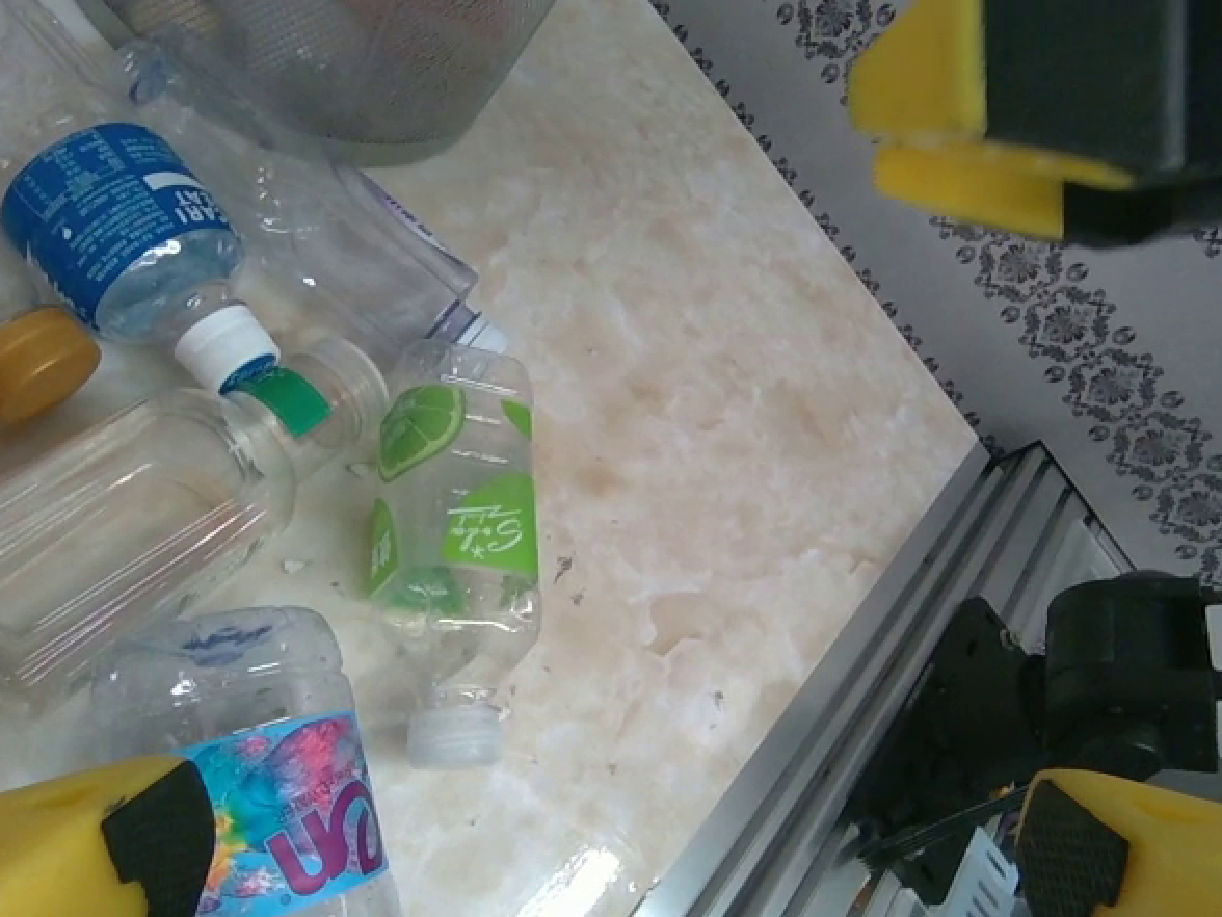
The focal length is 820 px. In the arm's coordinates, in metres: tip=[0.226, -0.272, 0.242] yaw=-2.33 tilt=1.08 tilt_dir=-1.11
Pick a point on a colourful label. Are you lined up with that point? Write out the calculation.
Colourful label: at (285, 780)
Spot straight below the gripper: (285, 891)
Gap right in the picture ~ -0.006 m
Gap up in the picture ~ 0.026 m
Picture right, in the arm's axes = (cos(yaw), sin(yaw)) = (cos(-2.33), sin(-2.33)) = (-0.688, -0.725)
Picture up, in the arm's axes = (-sin(yaw), cos(yaw)) = (0.725, -0.688)
Move = gap right * picture right + gap up * picture up = -0.006 * (-0.688, -0.725) + 0.026 * (0.725, -0.688) = (0.023, -0.014) m
Goal = tip + move = (0.226, -0.272) + (0.023, -0.014) = (0.249, -0.286) m
Distance to move = sqrt(0.023**2 + (-0.014)**2) = 0.027 m
Lined up (within 0.02 m)? 0.027 >= 0.02, so no
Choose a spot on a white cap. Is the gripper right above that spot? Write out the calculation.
White cap: at (227, 348)
Spot straight below the gripper: (285, 891)
Gap right in the picture ~ -0.049 m
Gap up in the picture ~ 0.173 m
Picture right, in the arm's axes = (cos(yaw), sin(yaw)) = (cos(-2.33), sin(-2.33)) = (-0.688, -0.725)
Picture up, in the arm's axes = (-sin(yaw), cos(yaw)) = (0.725, -0.688)
Move = gap right * picture right + gap up * picture up = -0.049 * (-0.688, -0.725) + 0.173 * (0.725, -0.688) = (0.159, -0.083) m
Goal = tip + move = (0.226, -0.272) + (0.159, -0.083) = (0.385, -0.355) m
Distance to move = sqrt(0.159**2 + (-0.083)**2) = 0.179 m
Lined up (within 0.02 m)? 0.179 >= 0.02, so no
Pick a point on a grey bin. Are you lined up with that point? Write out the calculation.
Grey bin: at (387, 77)
Spot straight below the gripper: (285, 891)
Gap right in the picture ~ -0.020 m (as if seen from straight overhead; perspective puts the point's pixel right of the landing spot)
Gap up in the picture ~ 0.327 m
Picture right, in the arm's axes = (cos(yaw), sin(yaw)) = (cos(-2.33), sin(-2.33)) = (-0.688, -0.725)
Picture up, in the arm's axes = (-sin(yaw), cos(yaw)) = (0.725, -0.688)
Move = gap right * picture right + gap up * picture up = -0.020 * (-0.688, -0.725) + 0.327 * (0.725, -0.688) = (0.251, -0.210) m
Goal = tip + move = (0.226, -0.272) + (0.251, -0.210) = (0.477, -0.482) m
Distance to move = sqrt(0.251**2 + (-0.210)**2) = 0.327 m
Lined up (within 0.02 m)? 0.327 >= 0.02, so no
